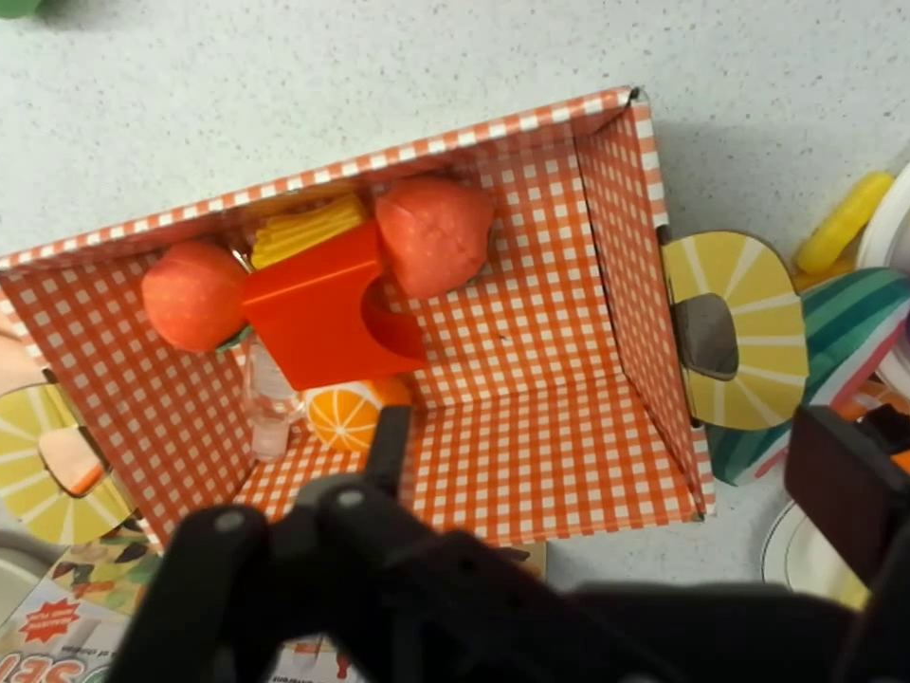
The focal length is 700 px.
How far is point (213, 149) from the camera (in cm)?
34.9
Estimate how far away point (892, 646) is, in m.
0.075
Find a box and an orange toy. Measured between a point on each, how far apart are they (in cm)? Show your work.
Box: at (556, 442), depth ≈ 34.6 cm
Orange toy: at (434, 212), depth ≈ 29.7 cm
Difference across the image ≈ 12.1 cm
Depth difference = 34.6 - 29.7 = 4.9 cm
Straight-line distance = √(difference across the image² + depth difference²) = √(12.1² + 4.9²) = 13.1 cm
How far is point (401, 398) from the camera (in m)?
0.369
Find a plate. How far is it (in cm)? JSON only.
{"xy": [801, 561], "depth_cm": 40.9}
